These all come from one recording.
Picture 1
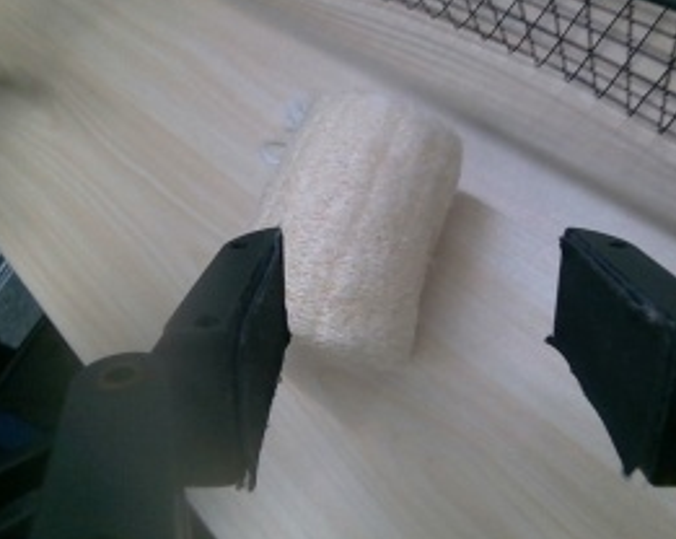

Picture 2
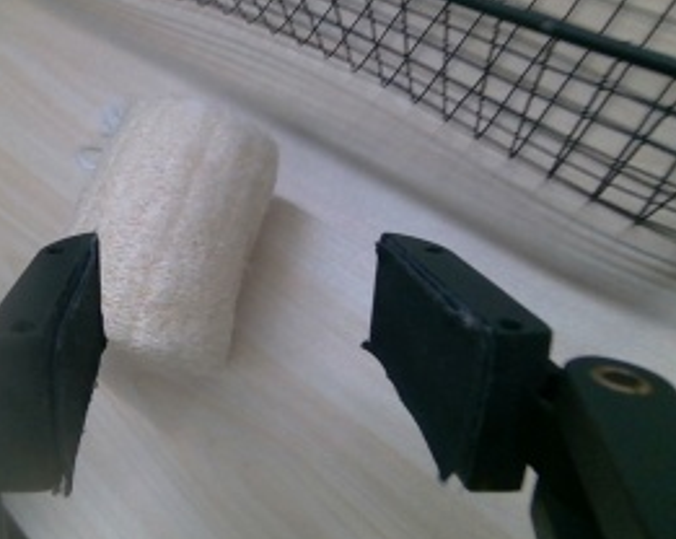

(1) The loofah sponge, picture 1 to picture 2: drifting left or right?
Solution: left
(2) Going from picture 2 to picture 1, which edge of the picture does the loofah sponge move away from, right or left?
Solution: left
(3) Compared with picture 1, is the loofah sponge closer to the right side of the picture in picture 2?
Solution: no
